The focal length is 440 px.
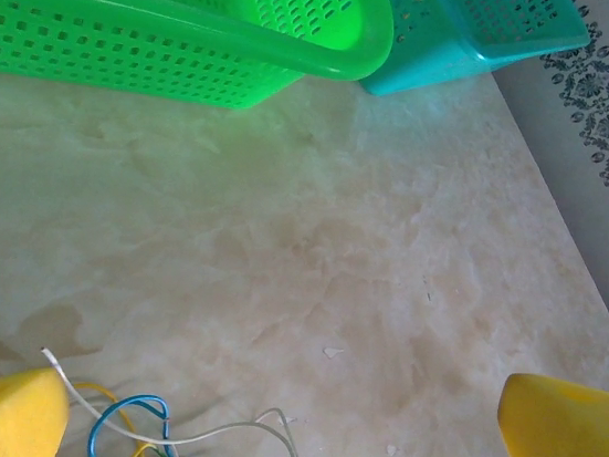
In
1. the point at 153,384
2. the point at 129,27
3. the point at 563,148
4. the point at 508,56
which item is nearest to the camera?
the point at 129,27

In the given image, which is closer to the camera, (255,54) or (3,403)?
(3,403)

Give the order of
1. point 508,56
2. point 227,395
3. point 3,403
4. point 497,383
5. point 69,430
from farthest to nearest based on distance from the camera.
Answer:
point 497,383 → point 508,56 → point 227,395 → point 69,430 → point 3,403

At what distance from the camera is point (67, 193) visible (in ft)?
0.671

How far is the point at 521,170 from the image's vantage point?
1.764 feet

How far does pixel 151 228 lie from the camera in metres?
0.225

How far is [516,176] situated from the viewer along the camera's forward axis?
52.4cm

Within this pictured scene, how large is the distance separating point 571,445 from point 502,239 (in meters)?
0.406

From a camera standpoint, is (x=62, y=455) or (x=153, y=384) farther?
(x=153, y=384)

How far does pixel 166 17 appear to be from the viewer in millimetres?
152

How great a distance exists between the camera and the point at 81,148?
216mm

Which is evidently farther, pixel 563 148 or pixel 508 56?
pixel 563 148

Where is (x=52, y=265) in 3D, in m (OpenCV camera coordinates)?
(-0.114, 0.017, 0.189)

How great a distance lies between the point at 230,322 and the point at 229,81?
13.1 centimetres

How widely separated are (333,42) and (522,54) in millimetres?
178

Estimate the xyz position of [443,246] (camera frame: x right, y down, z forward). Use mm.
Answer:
(120, 15, 382)

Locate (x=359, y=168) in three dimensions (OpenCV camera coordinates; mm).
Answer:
(43, -47, 348)

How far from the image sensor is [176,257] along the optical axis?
0.228 meters

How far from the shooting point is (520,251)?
46.5cm

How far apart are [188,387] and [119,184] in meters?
0.109

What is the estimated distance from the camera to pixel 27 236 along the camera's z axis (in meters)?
0.187

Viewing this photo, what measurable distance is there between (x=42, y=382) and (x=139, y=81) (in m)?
0.178

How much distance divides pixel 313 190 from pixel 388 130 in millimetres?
125
